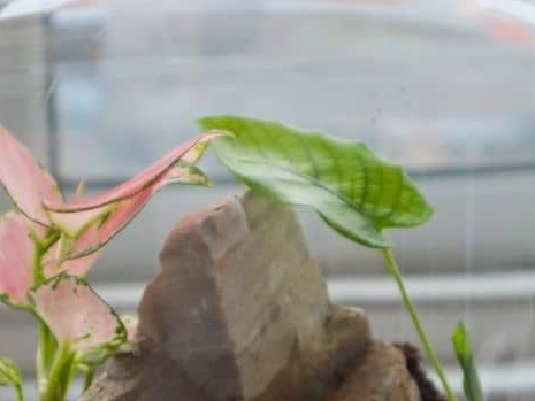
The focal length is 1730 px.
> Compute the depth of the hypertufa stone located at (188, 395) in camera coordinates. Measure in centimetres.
Around 45.5 centimetres
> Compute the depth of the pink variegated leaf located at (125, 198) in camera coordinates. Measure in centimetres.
Around 43.7 centimetres
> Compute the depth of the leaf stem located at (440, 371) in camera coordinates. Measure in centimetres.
Around 48.1 centimetres
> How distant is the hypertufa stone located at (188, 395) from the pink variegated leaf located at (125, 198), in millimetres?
Around 55 millimetres
